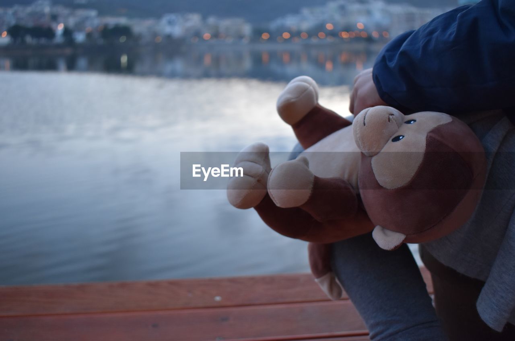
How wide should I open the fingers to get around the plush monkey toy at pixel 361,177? Roughly 0.238 meters.
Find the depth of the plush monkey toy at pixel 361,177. Roughly 0.969 meters.
